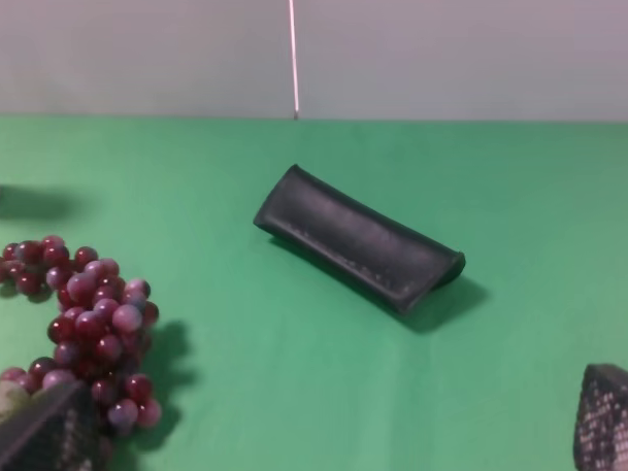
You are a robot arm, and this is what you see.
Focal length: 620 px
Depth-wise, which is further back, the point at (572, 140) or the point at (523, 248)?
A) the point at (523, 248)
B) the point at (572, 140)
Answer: B)
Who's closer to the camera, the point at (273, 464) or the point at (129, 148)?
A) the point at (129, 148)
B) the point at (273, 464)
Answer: B)
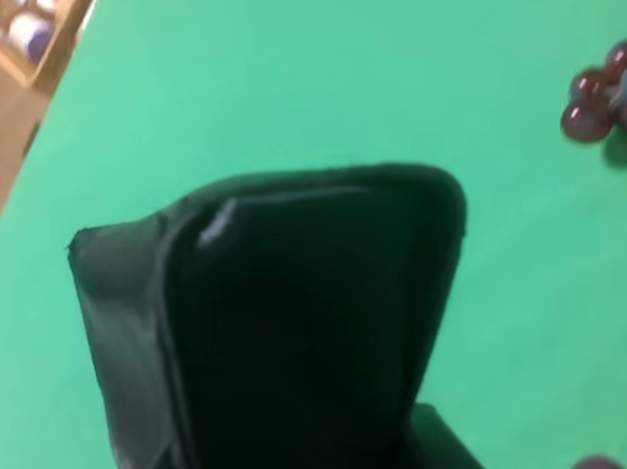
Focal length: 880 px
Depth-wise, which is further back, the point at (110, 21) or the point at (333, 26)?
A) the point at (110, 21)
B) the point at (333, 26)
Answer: A)
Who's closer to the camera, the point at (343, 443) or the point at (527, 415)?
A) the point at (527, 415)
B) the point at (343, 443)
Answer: B)
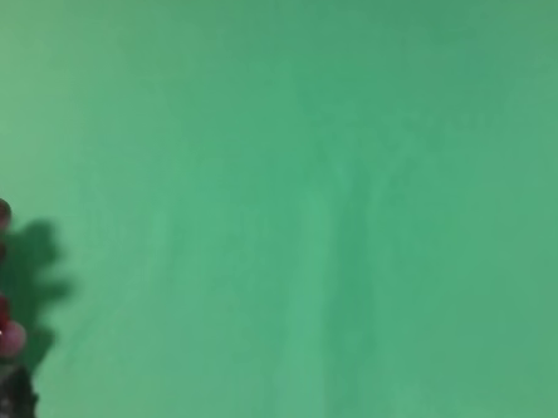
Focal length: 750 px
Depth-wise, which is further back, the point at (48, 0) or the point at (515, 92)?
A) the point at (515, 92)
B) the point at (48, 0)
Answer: B)
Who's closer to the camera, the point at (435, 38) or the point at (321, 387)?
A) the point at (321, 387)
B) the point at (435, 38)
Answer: A)
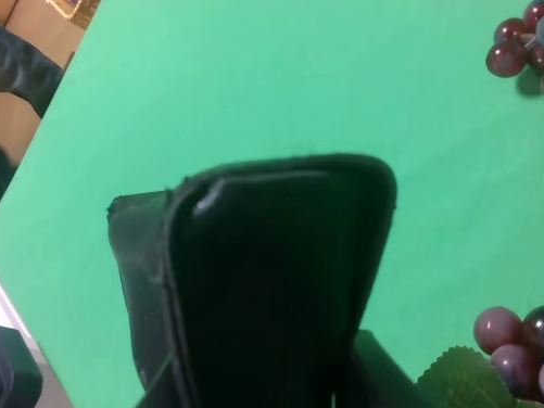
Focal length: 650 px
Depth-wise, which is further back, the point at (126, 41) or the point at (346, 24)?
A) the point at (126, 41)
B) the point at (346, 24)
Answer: A)
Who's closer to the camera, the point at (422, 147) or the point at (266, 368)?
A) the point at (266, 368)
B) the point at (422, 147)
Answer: A)
